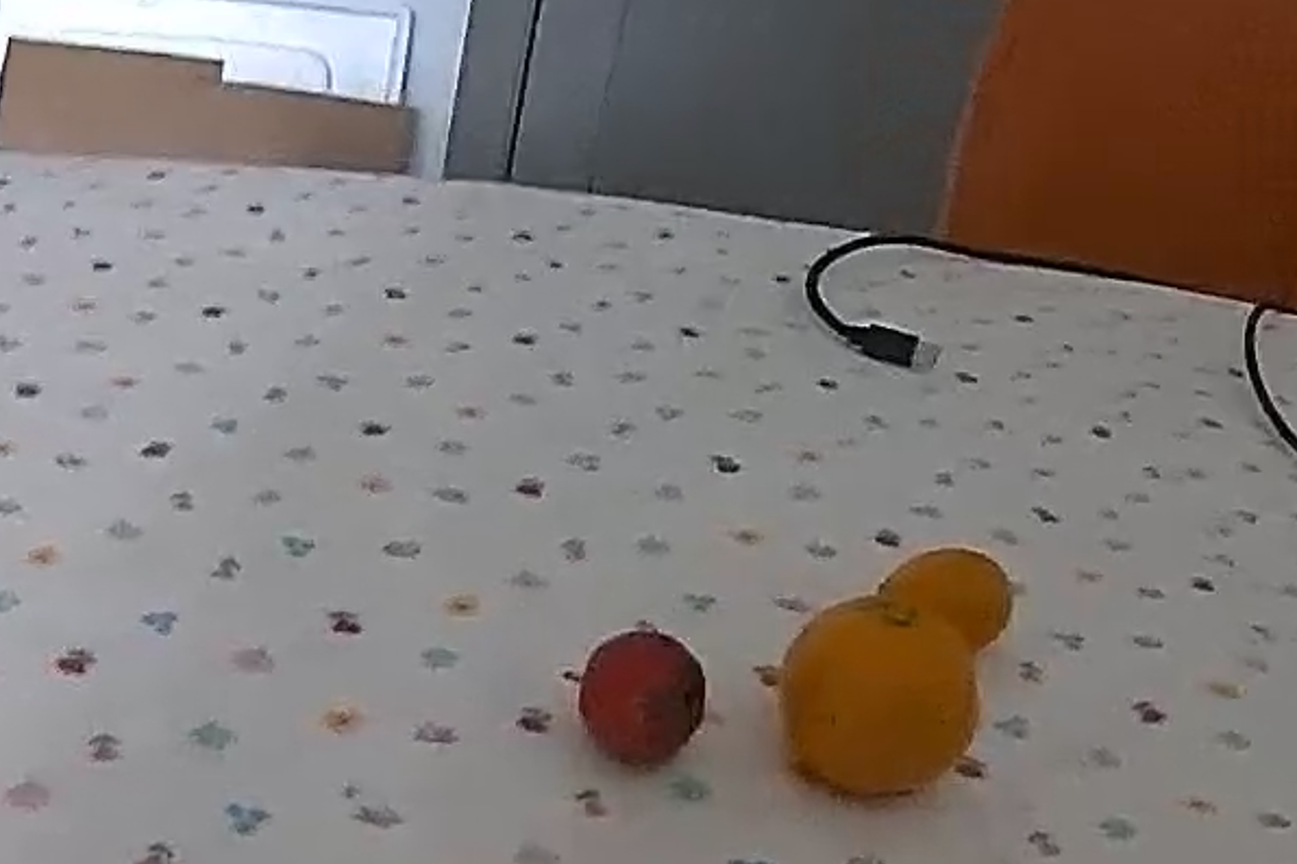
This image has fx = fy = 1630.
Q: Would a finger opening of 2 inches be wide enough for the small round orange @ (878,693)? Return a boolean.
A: true
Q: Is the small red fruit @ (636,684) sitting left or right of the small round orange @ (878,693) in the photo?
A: left
